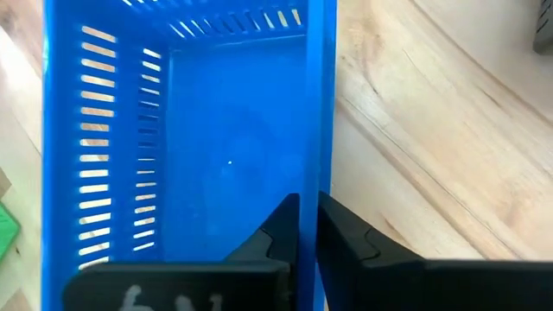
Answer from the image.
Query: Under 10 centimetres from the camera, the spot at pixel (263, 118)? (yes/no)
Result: no
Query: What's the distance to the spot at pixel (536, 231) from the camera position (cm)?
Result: 15.0 centimetres
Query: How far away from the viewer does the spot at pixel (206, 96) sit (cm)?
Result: 17.8 centimetres
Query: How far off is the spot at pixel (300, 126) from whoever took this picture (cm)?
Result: 16.1 centimetres
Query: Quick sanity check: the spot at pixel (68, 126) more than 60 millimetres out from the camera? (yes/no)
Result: yes
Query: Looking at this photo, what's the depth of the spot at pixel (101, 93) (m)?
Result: 0.146 metres
